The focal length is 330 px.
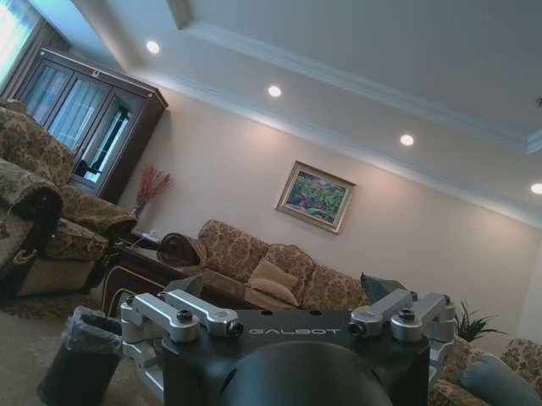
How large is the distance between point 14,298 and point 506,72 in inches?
139.43

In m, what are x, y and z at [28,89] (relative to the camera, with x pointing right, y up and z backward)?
(-2.876, 1.401, -3.945)

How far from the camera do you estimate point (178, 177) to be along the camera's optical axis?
4095mm

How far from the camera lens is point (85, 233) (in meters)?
2.087

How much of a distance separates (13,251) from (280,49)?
271.2 centimetres

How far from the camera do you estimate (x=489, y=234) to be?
3.877m

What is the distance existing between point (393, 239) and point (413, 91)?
169.9 centimetres

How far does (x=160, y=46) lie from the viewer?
3.828m

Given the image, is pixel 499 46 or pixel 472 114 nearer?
pixel 499 46

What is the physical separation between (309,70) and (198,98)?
1.718m

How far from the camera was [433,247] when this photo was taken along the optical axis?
12.645 feet

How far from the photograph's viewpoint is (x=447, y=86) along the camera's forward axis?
9.052 ft

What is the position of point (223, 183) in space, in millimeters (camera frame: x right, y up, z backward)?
(-540, 273, -4072)

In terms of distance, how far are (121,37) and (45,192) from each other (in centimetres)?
313.2

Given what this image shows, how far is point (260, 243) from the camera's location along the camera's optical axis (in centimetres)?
365.4

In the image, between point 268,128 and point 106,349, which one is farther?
point 268,128

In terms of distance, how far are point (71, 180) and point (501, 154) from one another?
4.511 metres

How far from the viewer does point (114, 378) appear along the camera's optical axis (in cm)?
144.4

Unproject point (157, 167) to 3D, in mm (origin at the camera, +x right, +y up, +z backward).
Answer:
(-1371, 467, -4120)

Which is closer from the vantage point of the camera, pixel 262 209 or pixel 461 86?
pixel 461 86

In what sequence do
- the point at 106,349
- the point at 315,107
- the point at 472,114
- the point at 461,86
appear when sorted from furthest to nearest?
1. the point at 315,107
2. the point at 472,114
3. the point at 461,86
4. the point at 106,349

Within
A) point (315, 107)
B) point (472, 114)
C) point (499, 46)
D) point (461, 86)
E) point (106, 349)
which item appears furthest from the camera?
point (315, 107)

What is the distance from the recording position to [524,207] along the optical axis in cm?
391.5
